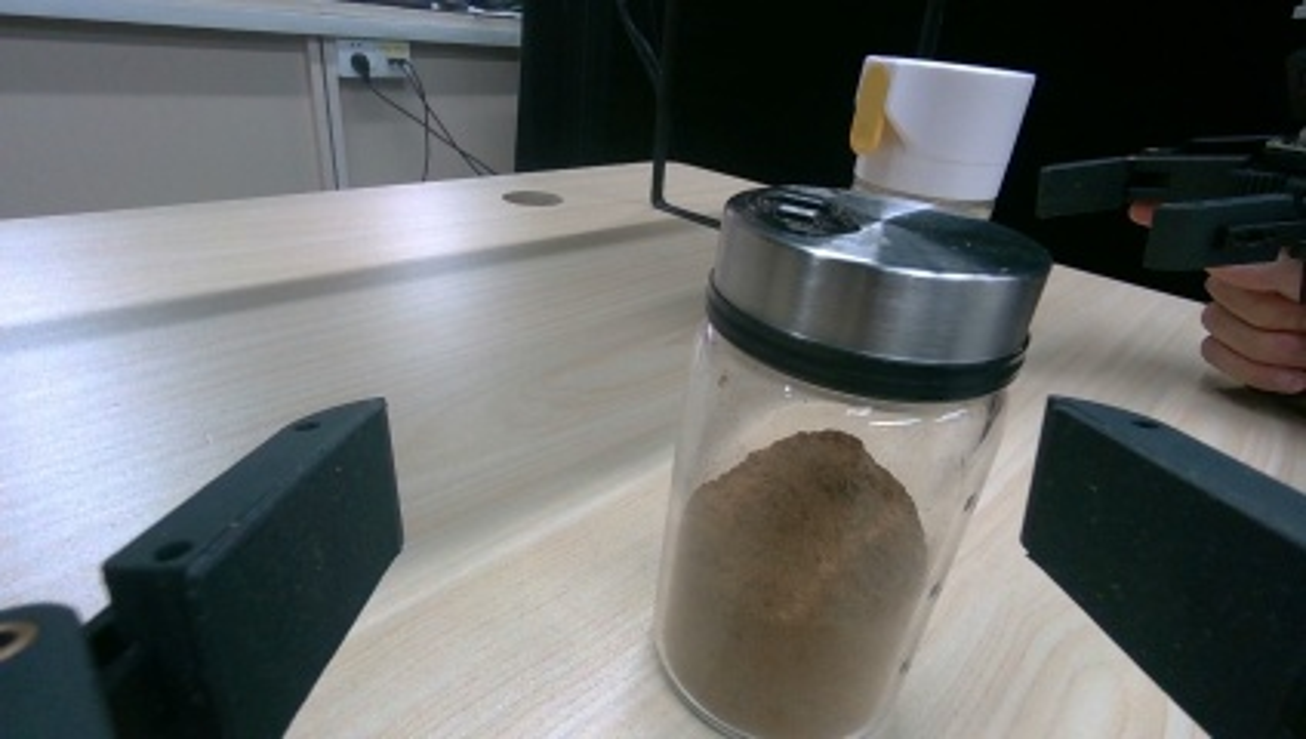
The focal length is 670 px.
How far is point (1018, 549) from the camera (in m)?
0.22
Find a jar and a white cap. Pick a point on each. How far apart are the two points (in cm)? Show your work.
Jar: at (857, 352), depth ≈ 10.9 cm
White cap: at (940, 112), depth ≈ 27.3 cm
Difference in the image plane ≈ 13.3 cm
Depth difference = 27.3 - 10.9 = 16.4 cm
Straight-line distance = sqrt(difference in the image plane^2 + depth difference^2) = sqrt(13.3^2 + 16.4^2) = 21.1 cm
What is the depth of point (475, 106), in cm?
170.5
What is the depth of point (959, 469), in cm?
12.2
